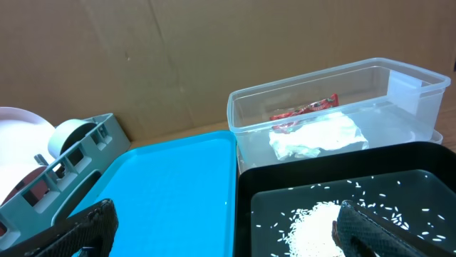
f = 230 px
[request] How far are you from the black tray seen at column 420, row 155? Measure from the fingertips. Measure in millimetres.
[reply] 341 mm, roughly.
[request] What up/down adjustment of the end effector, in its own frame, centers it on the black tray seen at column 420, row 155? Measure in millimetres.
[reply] It's 93 mm down.
